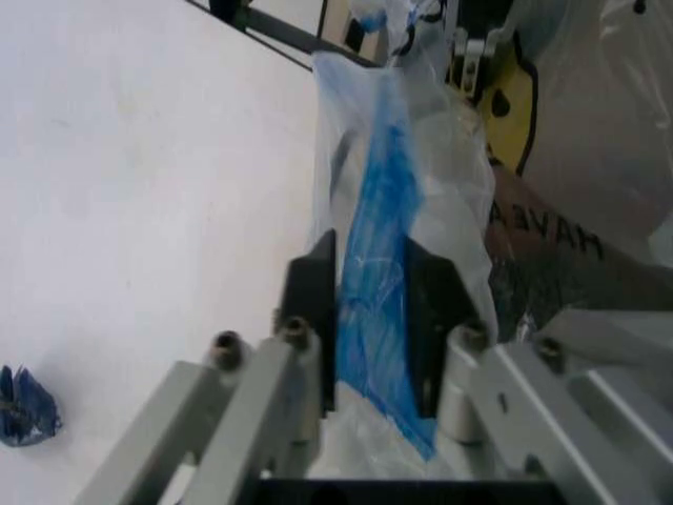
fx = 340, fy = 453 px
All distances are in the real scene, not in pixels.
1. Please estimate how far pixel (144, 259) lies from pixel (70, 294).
3.3 in
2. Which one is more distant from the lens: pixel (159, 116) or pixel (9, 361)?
Pixel (159, 116)
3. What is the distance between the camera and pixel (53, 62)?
18.2 in
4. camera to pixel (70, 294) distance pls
15.9 in
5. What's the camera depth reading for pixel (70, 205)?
16.9 in
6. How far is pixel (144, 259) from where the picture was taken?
17.6 in
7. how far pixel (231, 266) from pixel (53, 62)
12.7 in
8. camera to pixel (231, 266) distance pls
19.2 in
